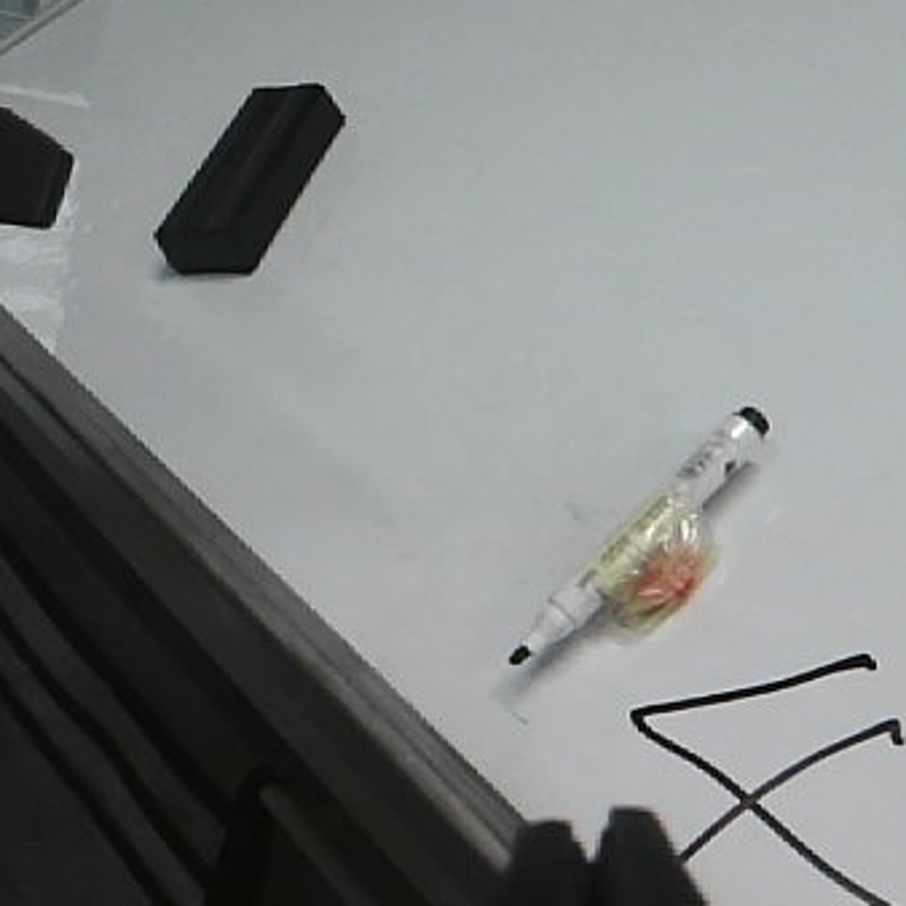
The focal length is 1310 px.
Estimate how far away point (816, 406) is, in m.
0.51
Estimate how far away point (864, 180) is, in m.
0.57
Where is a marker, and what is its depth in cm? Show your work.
Location: (574, 604)
Endpoints: (515, 664), (761, 414)
Span in the image = √((761 − 515)² + (664 − 414)²) = 351 px
True span ≈ 13.3 cm
Distance = focal length × true span ÷ span in the image = 1310 × 13.3 ÷ 351 = 49.6 cm
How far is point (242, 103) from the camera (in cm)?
73.3
